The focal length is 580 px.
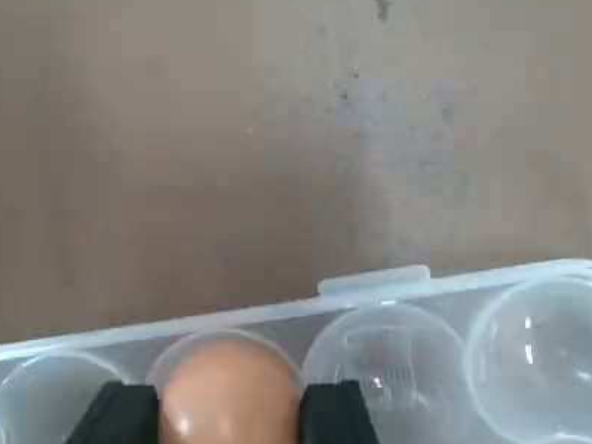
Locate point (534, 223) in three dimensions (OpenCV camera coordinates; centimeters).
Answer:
(7.7, 0.1, 18.9)

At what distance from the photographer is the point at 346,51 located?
0.614ft

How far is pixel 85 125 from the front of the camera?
0.189 meters

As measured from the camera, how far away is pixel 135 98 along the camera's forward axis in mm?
188

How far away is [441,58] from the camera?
0.187 meters

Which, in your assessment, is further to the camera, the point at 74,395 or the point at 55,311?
the point at 55,311

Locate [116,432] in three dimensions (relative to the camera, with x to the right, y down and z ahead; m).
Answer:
(-0.037, 0.043, 0.114)

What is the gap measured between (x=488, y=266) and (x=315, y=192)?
6.2cm

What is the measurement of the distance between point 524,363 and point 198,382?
4.06 inches

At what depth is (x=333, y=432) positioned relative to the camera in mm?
118

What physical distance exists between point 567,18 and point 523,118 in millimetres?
34

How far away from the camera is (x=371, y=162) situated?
0.620ft

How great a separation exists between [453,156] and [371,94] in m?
0.033

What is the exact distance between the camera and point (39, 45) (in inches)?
7.38

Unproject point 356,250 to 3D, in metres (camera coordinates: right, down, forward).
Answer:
(0.020, 0.009, 0.190)

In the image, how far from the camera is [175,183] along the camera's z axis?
0.190 m

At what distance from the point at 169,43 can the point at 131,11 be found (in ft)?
0.055

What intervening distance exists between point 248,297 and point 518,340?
0.279 feet

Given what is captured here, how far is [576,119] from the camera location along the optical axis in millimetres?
188

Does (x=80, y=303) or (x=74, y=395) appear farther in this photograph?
(x=80, y=303)
